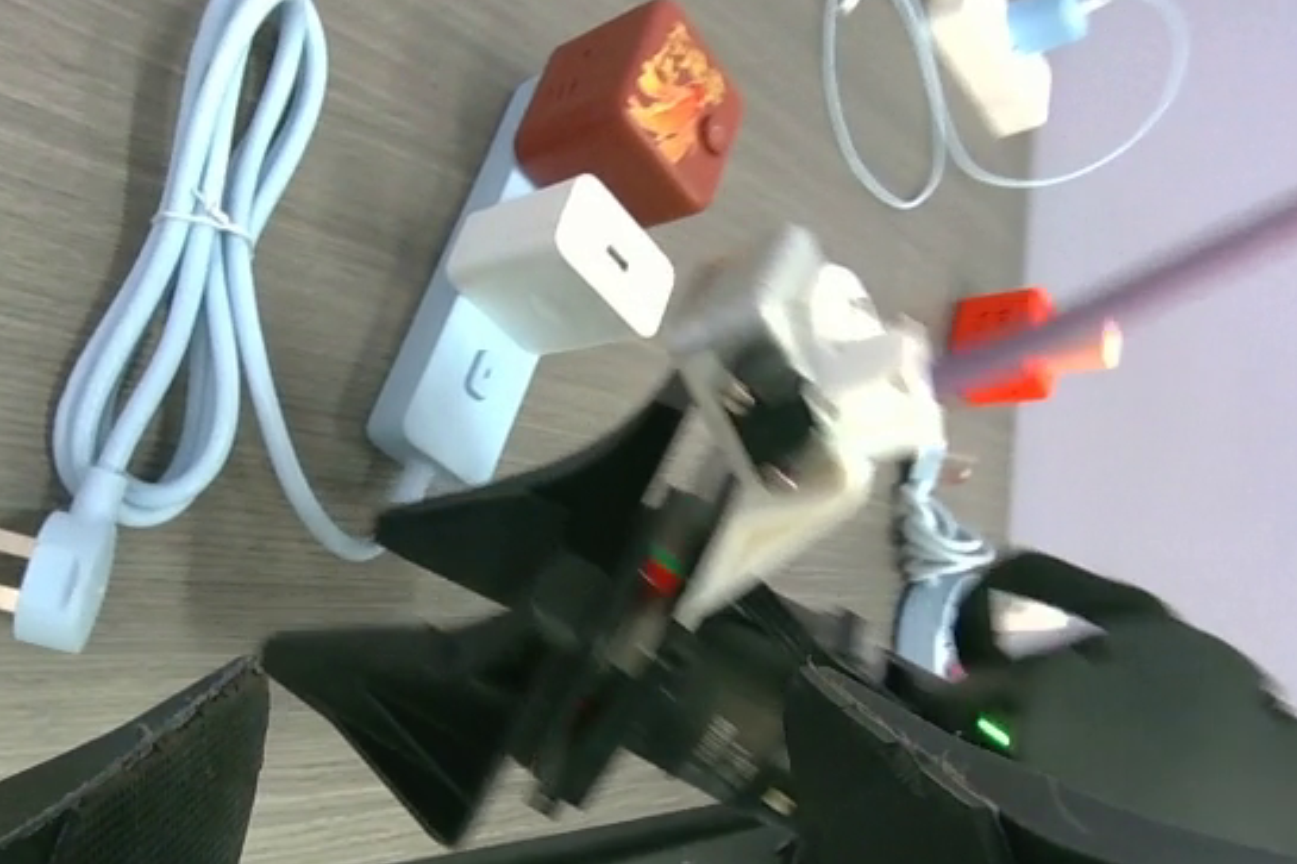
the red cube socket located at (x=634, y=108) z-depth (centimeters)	31
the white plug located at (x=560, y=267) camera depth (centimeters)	30
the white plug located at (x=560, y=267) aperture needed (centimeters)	7
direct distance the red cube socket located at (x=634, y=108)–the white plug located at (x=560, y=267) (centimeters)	6
